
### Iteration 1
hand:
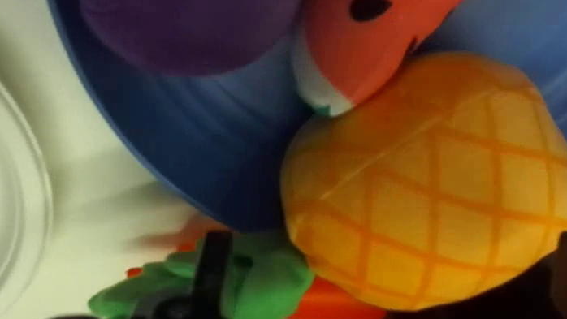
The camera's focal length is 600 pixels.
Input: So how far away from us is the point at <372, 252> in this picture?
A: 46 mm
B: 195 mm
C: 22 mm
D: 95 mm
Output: B
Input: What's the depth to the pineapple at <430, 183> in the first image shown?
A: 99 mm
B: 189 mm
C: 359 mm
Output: B

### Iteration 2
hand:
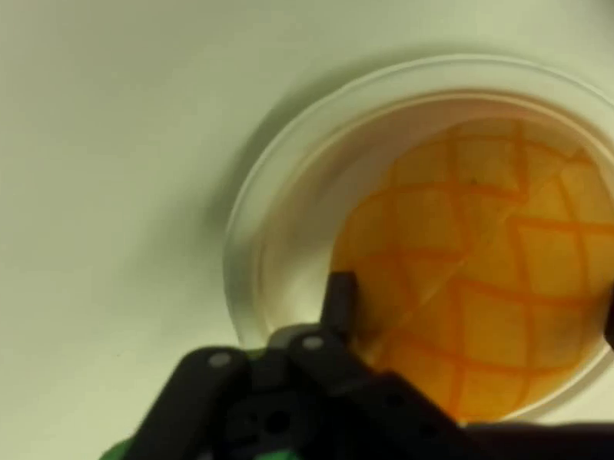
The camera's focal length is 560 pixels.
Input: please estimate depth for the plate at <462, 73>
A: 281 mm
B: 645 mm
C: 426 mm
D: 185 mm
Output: D
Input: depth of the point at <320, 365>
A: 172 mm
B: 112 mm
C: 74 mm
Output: B

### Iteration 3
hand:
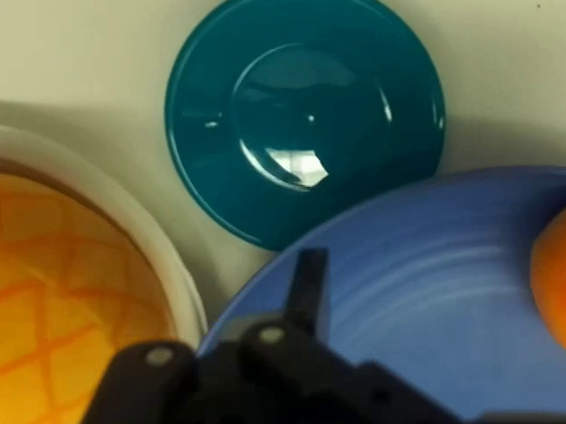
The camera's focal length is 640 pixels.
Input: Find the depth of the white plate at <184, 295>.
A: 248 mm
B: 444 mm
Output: A
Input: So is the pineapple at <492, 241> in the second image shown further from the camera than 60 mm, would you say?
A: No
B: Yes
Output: B
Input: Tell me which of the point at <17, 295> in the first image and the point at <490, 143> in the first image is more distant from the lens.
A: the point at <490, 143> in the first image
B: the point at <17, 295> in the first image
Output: B
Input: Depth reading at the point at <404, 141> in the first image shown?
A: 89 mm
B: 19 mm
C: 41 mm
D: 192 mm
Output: D
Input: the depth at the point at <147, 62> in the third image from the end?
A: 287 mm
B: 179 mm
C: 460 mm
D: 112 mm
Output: B
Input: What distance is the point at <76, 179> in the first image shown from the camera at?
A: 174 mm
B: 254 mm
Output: B
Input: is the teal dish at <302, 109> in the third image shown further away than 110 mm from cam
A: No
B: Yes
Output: B
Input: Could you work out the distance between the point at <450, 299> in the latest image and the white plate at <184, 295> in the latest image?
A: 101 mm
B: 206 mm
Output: A
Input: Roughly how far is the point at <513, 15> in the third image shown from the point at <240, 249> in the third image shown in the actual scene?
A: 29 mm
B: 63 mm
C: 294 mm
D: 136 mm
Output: D
